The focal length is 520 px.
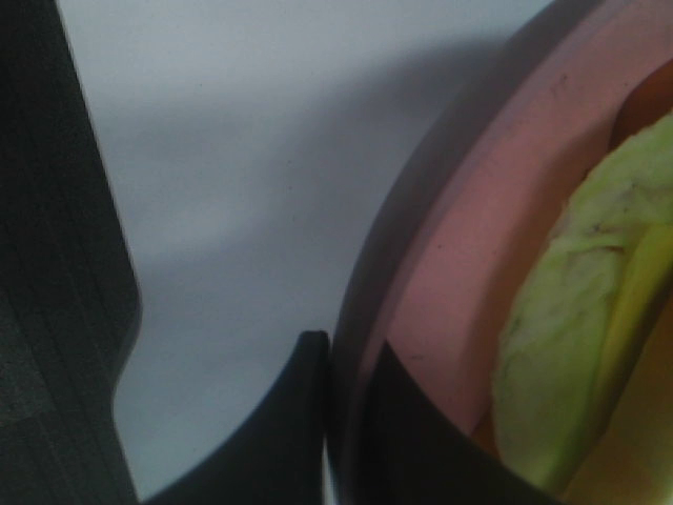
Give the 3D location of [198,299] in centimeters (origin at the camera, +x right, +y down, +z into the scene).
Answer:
(-6.3, 3.1, 24.0)

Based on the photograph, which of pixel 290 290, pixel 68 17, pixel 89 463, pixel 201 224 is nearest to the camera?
pixel 68 17

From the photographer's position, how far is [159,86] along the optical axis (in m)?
0.202

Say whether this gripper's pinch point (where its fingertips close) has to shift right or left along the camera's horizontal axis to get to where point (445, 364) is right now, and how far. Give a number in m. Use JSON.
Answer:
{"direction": "right", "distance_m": 0.026}

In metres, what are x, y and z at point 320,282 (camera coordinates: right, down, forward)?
(-0.008, 0.025, 0.260)

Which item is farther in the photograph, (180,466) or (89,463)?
(89,463)

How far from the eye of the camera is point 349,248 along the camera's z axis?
25.9cm

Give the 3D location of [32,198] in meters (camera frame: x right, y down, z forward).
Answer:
(-0.498, -0.055, 0.869)

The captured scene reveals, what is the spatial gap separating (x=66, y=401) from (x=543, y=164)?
44.67 inches

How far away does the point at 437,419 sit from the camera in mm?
80

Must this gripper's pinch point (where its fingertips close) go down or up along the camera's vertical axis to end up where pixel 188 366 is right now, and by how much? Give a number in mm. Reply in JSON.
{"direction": "down", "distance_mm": 33}

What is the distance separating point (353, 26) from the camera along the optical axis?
0.222 meters

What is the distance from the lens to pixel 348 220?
0.253 meters

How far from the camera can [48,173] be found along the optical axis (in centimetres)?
86.3

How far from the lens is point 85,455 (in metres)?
1.096

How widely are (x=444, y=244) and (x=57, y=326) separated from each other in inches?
40.07

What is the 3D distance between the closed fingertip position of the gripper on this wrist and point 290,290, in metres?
0.137

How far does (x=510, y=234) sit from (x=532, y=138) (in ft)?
0.072

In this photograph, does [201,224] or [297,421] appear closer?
[297,421]

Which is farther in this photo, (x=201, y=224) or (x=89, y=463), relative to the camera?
(x=89, y=463)

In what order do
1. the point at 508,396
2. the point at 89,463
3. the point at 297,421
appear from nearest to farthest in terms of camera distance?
the point at 297,421
the point at 508,396
the point at 89,463

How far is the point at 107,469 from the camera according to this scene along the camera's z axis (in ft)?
3.697

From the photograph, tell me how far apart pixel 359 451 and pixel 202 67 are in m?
0.162

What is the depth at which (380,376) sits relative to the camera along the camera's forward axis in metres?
0.094

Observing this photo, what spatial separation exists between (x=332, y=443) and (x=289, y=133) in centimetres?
15.3

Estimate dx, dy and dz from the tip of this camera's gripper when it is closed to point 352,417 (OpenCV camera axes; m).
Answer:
(0.003, 0.002, -0.024)

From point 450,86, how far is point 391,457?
8.22 inches
